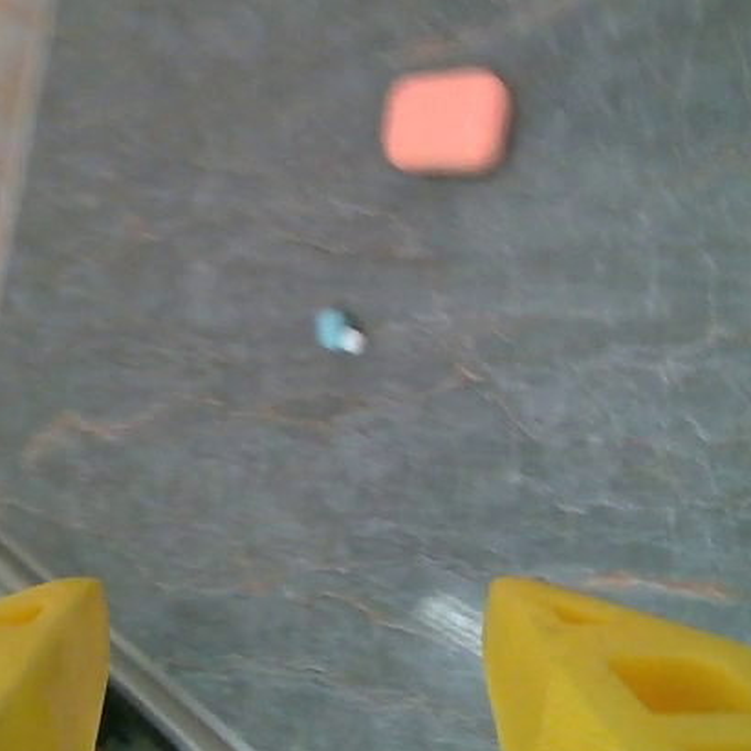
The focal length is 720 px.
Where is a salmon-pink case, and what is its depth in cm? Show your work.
Position in the image: (447, 121)
Edge pixels: (381, 120), (513, 120)
Apparent size = 513 - 381 = 132 px
Real size ≈ 6.1 cm
Depth = focal length × real size / apparent size = 720 × 6.1 / 132 = 33.3 cm
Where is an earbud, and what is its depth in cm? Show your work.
Position in the image: (339, 332)
Edge pixels: (314, 331), (363, 331)
Apparent size = 363 - 314 = 49 px
Real size ≈ 2.6 cm
Depth = focal length × real size / apparent size = 720 × 2.6 / 49 = 38.2 cm
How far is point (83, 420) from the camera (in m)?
0.529
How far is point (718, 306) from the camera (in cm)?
26.8
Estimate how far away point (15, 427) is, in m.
0.591
